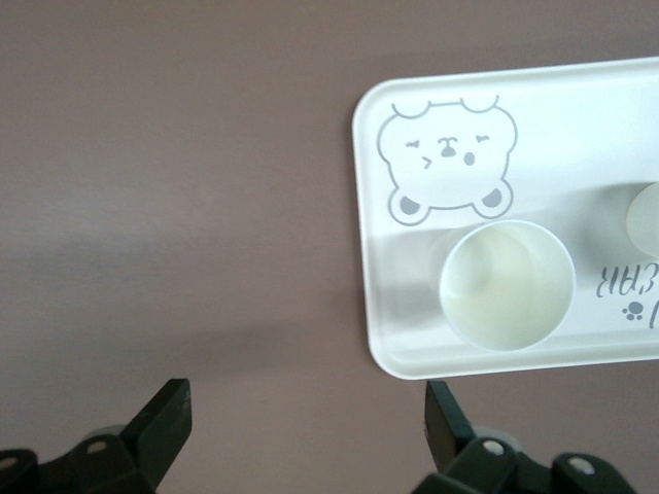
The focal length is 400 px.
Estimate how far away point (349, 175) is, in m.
0.30
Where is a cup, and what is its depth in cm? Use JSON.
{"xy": [505, 283], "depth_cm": 30.2}
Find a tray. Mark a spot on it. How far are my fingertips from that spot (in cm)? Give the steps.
Where the fingertips would meet: pixel (307, 402), depth ≈ 16.4 cm
Tray: pixel (554, 144), depth ≈ 29.3 cm
Ahead = object depth - fingertip depth = 29.3 - 16.4 = 12.9 cm
Right of the fingertips ≈ 17.5 cm
Down from the fingertips ≈ -14.1 cm
Distance = √(ahead² + right² + down²) = √(12.9² + 17.5² + (-14.1)²) = 25.9 cm
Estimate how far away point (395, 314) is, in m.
0.31
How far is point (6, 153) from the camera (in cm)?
29.9
